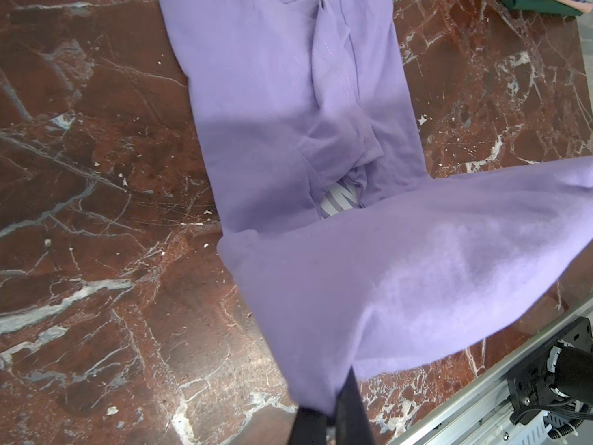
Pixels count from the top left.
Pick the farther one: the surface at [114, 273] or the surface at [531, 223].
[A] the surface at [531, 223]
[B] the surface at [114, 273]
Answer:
B
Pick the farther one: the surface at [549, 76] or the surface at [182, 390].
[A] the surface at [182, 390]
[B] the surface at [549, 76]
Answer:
B
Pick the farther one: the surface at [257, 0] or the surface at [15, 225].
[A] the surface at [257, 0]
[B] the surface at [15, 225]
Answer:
A
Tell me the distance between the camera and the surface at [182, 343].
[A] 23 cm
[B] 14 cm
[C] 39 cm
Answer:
A
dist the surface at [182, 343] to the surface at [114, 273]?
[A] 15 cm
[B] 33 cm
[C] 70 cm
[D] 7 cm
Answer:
D
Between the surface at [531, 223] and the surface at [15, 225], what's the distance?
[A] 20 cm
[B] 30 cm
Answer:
B
